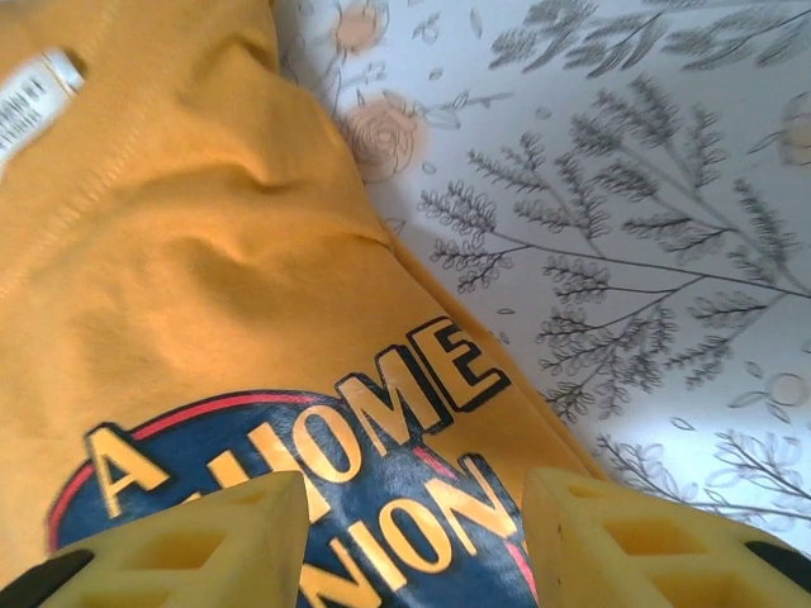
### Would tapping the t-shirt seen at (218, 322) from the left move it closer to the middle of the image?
Yes

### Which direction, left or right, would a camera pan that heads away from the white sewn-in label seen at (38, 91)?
Right

